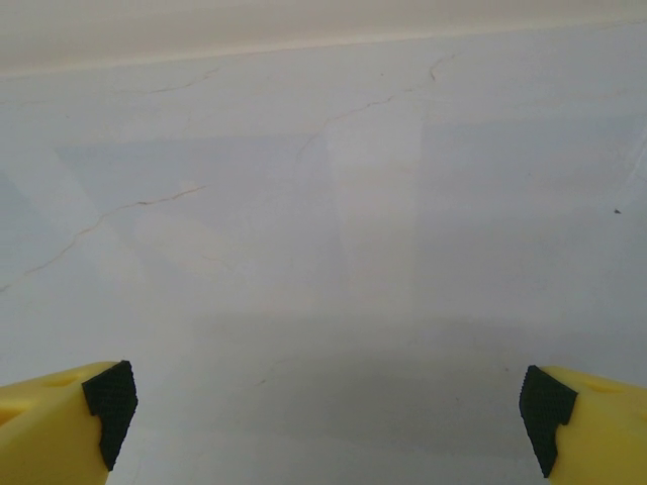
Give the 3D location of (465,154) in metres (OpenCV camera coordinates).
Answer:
(0.095, -0.058, 0.261)

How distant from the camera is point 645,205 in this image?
212 mm

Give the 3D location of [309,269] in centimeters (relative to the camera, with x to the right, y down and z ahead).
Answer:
(-0.6, 1.4, 21.4)

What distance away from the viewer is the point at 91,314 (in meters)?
0.213

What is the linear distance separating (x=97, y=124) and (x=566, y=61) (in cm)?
40.9

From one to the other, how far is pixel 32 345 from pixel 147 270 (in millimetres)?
67

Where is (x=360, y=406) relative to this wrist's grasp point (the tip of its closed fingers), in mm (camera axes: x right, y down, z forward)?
(15, 34, 69)

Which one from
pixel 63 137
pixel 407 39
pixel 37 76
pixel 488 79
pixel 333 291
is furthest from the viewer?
pixel 37 76

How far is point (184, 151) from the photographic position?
30.9 cm

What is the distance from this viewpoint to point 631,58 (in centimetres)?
31.3

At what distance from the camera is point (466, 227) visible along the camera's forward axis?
219 millimetres

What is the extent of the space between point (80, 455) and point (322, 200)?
19.2 centimetres

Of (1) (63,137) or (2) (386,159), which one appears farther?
(1) (63,137)

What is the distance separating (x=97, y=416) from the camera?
3.20 inches

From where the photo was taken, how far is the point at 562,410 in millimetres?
80

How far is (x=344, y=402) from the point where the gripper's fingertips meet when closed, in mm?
78

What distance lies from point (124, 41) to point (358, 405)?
0.485 metres

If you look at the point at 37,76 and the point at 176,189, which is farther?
the point at 37,76

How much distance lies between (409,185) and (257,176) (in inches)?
4.08

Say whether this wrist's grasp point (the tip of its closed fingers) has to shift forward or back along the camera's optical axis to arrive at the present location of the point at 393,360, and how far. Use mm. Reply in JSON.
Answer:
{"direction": "forward", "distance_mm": 80}

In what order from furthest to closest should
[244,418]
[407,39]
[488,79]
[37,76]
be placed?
[37,76] → [407,39] → [488,79] → [244,418]

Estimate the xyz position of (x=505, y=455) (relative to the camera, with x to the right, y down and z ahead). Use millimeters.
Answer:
(68, 78, 144)

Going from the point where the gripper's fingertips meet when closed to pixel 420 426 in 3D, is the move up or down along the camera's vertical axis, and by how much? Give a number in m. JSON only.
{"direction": "down", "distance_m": 0.038}

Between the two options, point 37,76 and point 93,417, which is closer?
point 93,417

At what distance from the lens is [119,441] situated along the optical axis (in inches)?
3.54

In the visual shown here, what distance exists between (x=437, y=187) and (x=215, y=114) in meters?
0.203

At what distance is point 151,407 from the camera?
0.571ft
